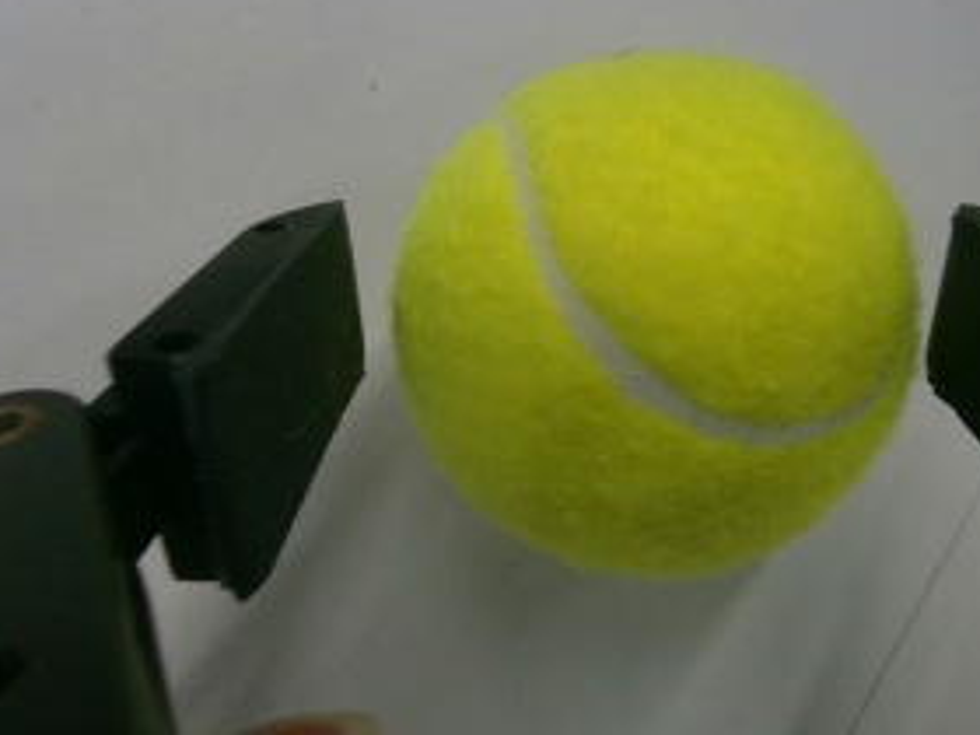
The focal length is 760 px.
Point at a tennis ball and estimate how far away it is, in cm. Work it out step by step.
Pixel: (656, 299)
Opposite edges: (393, 315), (915, 315)
Size in the image = 915 - 393 = 522 px
Physical size: about 5.3 cm
Distance from the camera = focal length * physical size / size in the image = 760 * 5.3 / 522 = 7.7 cm
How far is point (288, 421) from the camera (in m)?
0.080
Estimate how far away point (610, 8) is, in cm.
15.8
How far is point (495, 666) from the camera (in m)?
0.114
